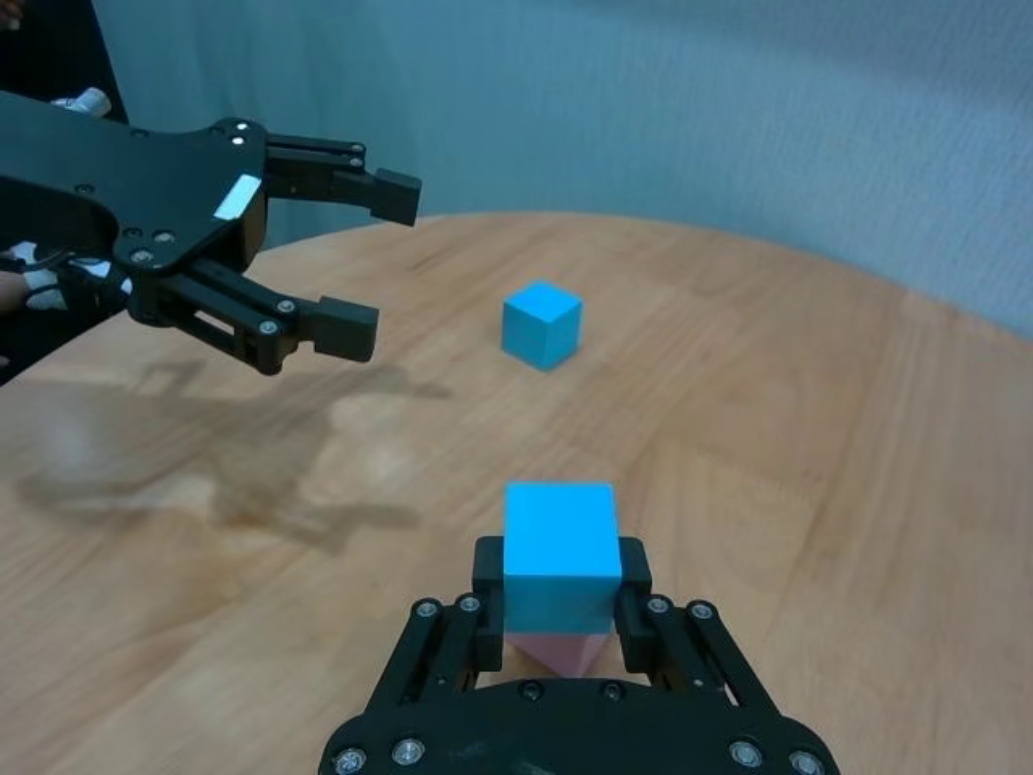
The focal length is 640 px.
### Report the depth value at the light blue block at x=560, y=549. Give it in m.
It's 0.152 metres away.

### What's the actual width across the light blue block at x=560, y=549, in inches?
1.1 inches or so.

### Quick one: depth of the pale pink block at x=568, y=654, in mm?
The pale pink block at x=568, y=654 sits about 195 millimetres away.

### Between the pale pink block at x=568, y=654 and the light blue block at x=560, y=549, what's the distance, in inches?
The distance is about 2.4 inches.

